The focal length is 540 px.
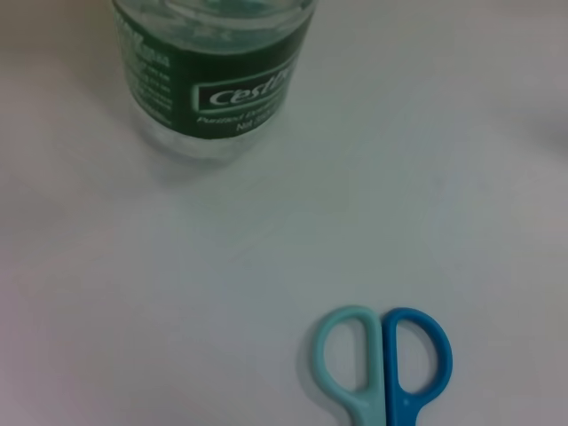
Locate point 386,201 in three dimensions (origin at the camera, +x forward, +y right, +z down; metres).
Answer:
(0.221, 0.044, -0.006)

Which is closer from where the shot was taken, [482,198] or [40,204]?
[40,204]

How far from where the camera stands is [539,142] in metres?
0.24

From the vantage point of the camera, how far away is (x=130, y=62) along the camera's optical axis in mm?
161

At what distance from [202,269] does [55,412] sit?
6.8 cm

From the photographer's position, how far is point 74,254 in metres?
0.20

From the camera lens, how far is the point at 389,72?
23.8cm

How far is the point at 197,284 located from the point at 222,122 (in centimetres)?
6.3

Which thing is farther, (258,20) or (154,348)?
(154,348)

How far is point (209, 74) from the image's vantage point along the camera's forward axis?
5.78 inches

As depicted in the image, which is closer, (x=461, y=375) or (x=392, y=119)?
(x=461, y=375)

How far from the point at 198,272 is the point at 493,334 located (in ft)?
0.38

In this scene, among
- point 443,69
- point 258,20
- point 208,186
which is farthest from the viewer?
point 443,69

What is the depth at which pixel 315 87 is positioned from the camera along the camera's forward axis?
0.23 meters

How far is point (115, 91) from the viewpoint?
217 millimetres

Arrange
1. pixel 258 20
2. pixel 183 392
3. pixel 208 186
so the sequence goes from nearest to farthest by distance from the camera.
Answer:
pixel 258 20, pixel 183 392, pixel 208 186

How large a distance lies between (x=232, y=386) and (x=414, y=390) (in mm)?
68

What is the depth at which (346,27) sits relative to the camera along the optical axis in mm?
241

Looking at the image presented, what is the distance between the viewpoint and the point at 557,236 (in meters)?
0.23

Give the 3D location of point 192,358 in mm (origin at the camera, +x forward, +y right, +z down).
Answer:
(195, -31, 51)

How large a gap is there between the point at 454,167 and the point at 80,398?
6.71 inches

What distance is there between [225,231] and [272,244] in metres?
0.02

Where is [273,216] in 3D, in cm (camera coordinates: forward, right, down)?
(21.3, -0.2, 0.0)
